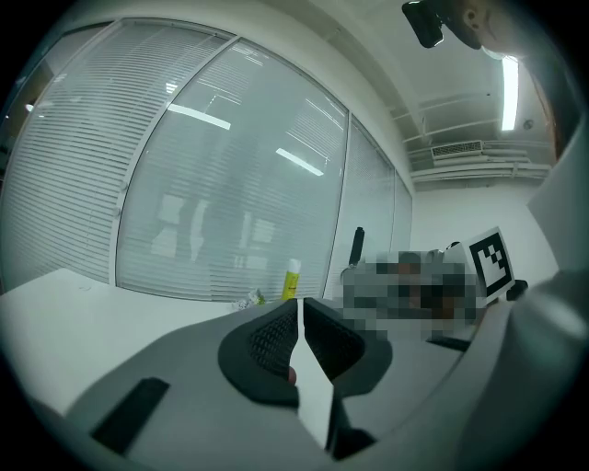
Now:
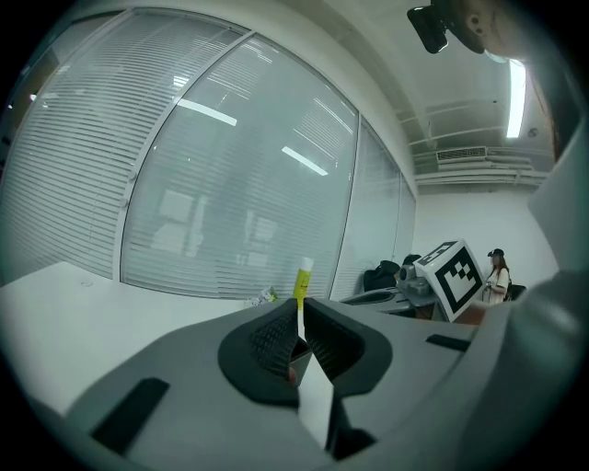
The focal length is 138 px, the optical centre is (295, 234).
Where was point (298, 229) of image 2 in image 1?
[291, 229]
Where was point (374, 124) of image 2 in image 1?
[368, 123]
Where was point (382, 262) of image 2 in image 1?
[377, 261]
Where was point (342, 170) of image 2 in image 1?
[335, 170]
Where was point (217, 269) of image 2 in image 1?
[211, 270]
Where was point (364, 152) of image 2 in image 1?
[359, 151]
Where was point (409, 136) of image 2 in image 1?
[403, 133]
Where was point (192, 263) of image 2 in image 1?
[187, 264]
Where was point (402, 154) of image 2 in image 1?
[396, 151]
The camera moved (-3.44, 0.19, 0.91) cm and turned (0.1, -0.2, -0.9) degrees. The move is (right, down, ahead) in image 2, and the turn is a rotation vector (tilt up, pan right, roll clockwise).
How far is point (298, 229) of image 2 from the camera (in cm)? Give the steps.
In image 1: (291, 229)
Lens distortion: small
With the camera's turn undone = (291, 229) rotated by (-0.1, 0.2, 0.9) degrees = (292, 229)
Disparity in x = 292 - 298 = -6 px, too small to triangulate
Estimated depth ≈ 69.6 cm
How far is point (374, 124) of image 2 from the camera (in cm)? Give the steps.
In image 1: (368, 123)
Lens distortion: too large to triangulate
Estimated depth ≈ 112.9 cm
